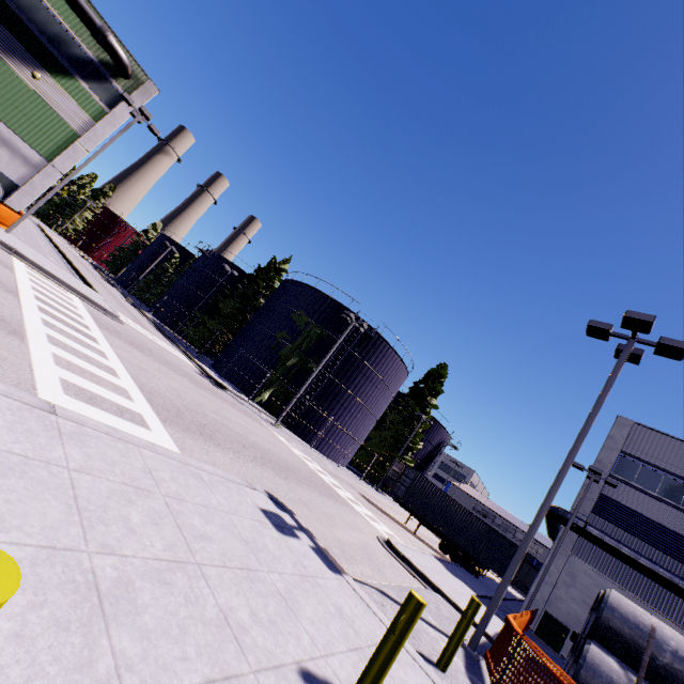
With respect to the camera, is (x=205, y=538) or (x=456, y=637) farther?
(x=456, y=637)

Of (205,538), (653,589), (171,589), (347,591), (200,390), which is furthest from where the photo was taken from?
(653,589)

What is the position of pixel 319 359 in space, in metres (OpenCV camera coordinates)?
(-2.11, 1.62, 31.45)

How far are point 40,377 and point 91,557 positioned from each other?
4.59 m

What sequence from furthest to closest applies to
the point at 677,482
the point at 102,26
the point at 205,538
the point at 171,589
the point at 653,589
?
the point at 102,26, the point at 677,482, the point at 653,589, the point at 205,538, the point at 171,589

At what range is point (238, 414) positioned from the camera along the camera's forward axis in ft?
61.9

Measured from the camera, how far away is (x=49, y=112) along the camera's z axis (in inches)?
936

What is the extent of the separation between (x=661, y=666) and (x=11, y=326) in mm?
19430

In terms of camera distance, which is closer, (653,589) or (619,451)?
(653,589)

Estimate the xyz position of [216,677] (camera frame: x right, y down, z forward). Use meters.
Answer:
(-0.99, 2.63, 2.69)

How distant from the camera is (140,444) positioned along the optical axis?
18.3 ft

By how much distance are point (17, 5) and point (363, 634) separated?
36.6m

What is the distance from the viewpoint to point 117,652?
2330 mm

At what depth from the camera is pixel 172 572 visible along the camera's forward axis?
3418mm

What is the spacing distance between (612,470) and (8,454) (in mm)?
30046

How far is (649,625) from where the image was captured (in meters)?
10.8

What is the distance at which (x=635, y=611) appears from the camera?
36.6 feet

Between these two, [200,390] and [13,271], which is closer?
[13,271]

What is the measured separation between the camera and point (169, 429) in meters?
8.33

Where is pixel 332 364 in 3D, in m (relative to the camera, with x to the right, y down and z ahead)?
(-0.84, 2.12, 31.61)

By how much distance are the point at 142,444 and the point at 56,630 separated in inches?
147

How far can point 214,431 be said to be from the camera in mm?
11320

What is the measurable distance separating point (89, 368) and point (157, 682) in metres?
7.89
